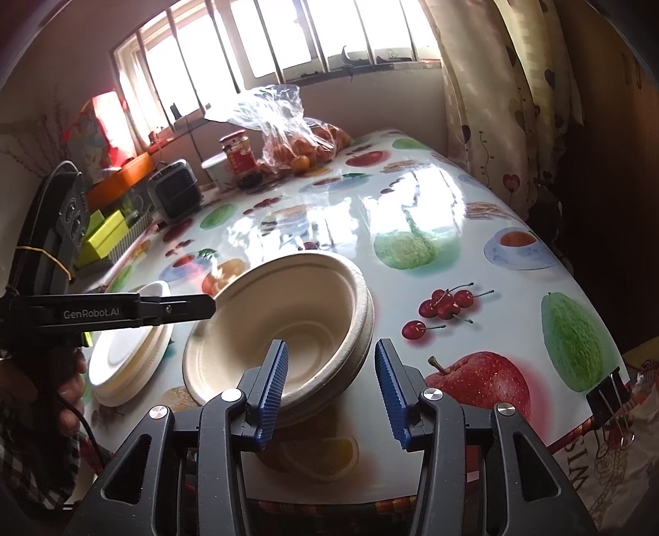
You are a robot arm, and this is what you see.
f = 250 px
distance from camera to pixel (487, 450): 6 cm.
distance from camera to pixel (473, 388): 14 cm.
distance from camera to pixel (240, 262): 31 cm.
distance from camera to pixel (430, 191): 32 cm.
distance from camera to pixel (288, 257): 19 cm.
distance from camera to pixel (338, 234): 30 cm.
